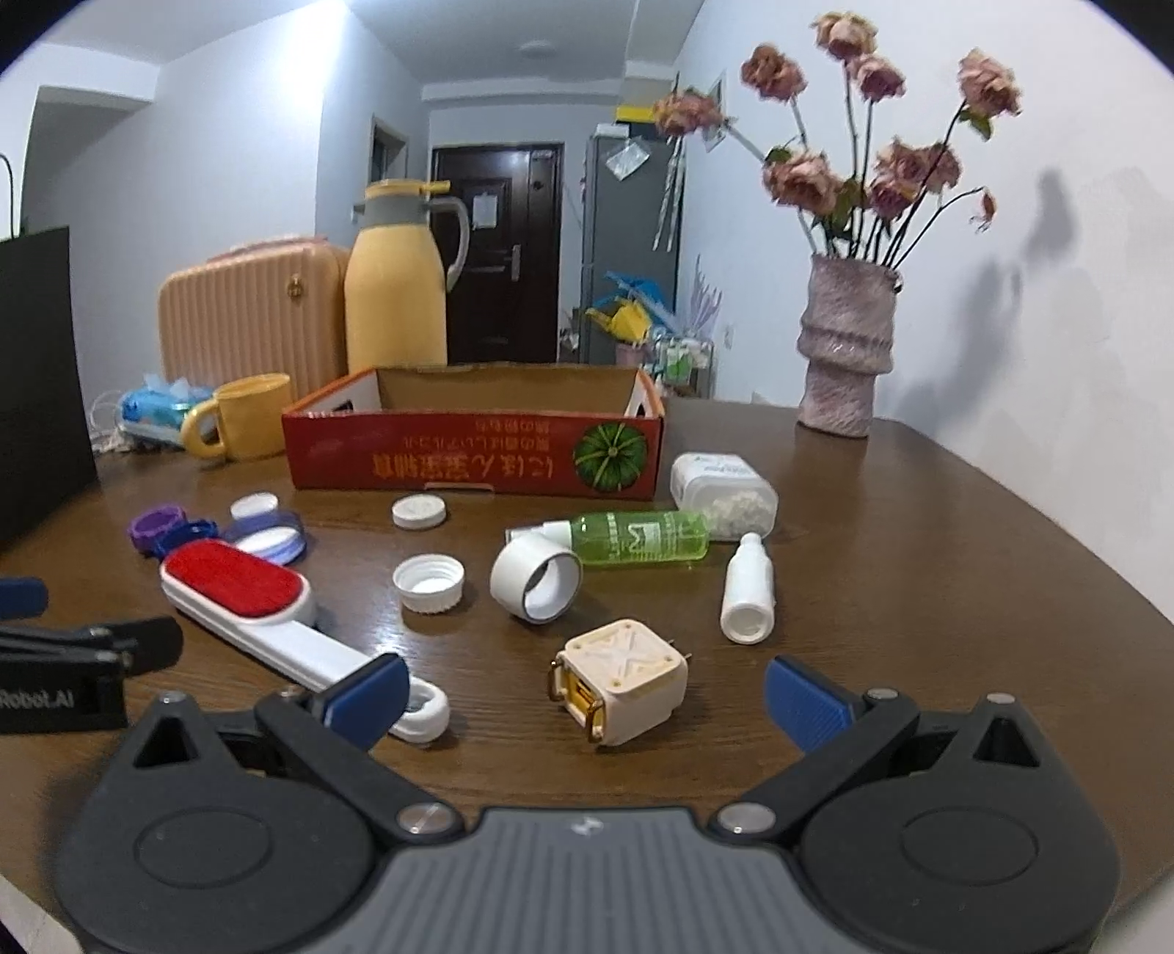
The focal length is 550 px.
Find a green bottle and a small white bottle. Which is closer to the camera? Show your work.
Green bottle: at (670, 534), depth ≈ 34.8 cm
Small white bottle: at (748, 604), depth ≈ 27.6 cm
Compare the depths: 27.6 < 34.8
Closer: small white bottle
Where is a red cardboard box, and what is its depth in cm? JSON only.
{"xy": [507, 428], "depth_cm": 42.3}
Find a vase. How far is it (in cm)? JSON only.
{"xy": [845, 339], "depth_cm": 61.9}
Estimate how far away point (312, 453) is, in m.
0.43
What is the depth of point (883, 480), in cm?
54.3
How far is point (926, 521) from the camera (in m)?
0.45
